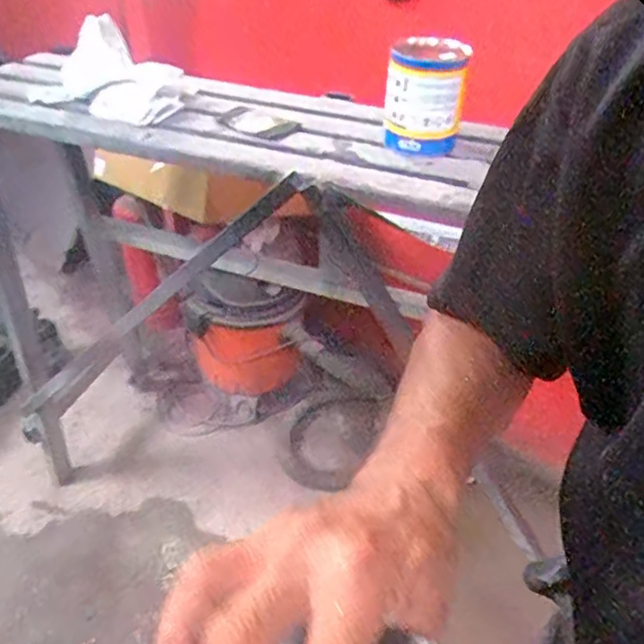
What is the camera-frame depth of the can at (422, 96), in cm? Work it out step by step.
Edges: (427, 36), (427, 156)
Real size across the line of sight ≈ 16.6 cm
Size in pixels = 156 − 36 = 120 px
Focal length ≈ 630 px
Depth = focal length × real size / size in pixels = 630 × 16.6 / 120 = 87.2 cm
